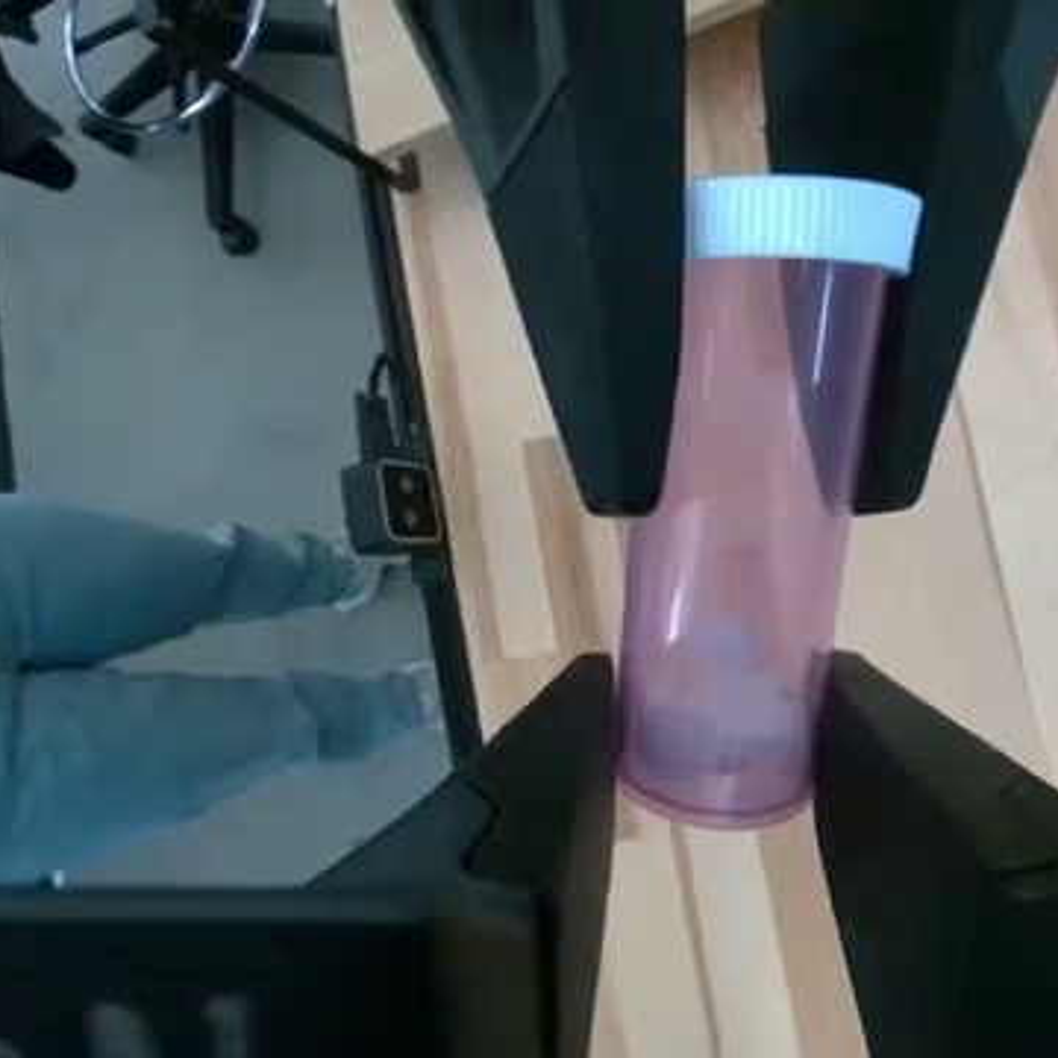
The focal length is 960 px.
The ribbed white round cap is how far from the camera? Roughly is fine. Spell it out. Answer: Seventy-nine millimetres
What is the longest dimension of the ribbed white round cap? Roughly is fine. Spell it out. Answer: Twenty-one millimetres
